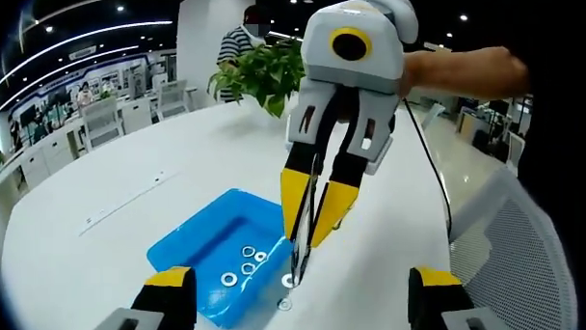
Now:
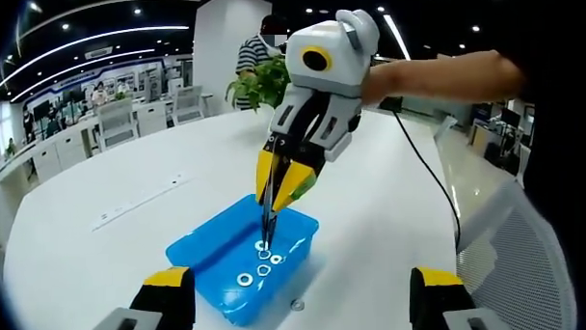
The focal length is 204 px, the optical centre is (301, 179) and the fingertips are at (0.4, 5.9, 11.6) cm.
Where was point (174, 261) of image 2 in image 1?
[156, 262]
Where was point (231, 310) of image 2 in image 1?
[216, 312]
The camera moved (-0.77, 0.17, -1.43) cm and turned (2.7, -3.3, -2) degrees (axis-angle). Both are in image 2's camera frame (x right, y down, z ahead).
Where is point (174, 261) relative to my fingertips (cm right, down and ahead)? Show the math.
Same point in image 1: (156, 262)
Lens distortion: too large to triangulate
Depth ≈ 19.1 cm
Right of the camera ≈ -14.8 cm
Down from the camera ≈ 9.6 cm
Offset = (right, down, depth) − fingertips = (-14.8, 9.6, 19.1) − (0.4, 5.9, 11.6) = (-15.2, 3.7, 7.5) cm
Would the fingertips close on that exact spot? no
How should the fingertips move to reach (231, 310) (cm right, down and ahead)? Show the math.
Same point in image 1: (216, 312)
Lens distortion: too large to triangulate
Depth ≈ 14.5 cm
Right of the camera ≈ -6.1 cm
Down from the camera ≈ 11.5 cm
Offset = (right, down, depth) − fingertips = (-6.1, 11.5, 14.5) − (0.4, 5.9, 11.6) = (-6.5, 5.6, 2.9) cm
Would the fingertips close on that exact spot? no
